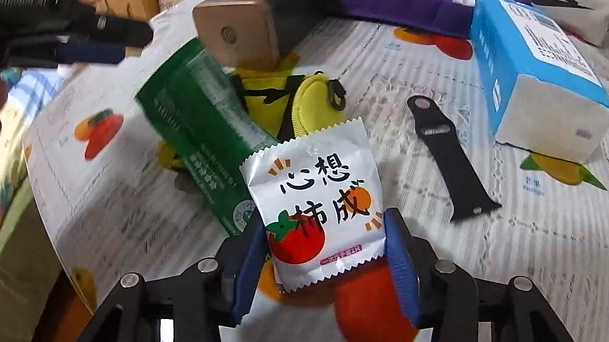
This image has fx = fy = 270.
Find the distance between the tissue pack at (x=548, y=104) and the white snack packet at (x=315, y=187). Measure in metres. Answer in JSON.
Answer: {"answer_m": 0.139}
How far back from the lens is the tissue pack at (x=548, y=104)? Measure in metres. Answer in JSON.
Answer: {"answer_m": 0.118}
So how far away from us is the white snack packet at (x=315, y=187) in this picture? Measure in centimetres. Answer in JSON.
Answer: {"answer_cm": 11.0}
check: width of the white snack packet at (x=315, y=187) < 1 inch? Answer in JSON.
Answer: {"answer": false}
